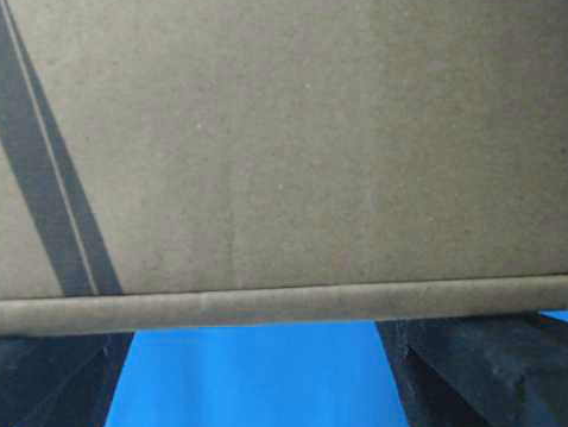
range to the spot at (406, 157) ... 9.9 centimetres
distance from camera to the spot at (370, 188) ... 9.9 centimetres
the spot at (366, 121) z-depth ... 9.7 centimetres
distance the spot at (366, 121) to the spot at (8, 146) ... 4.4 centimetres
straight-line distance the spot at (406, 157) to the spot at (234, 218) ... 2.3 centimetres
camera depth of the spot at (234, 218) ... 9.9 centimetres
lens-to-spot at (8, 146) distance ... 9.4 centimetres
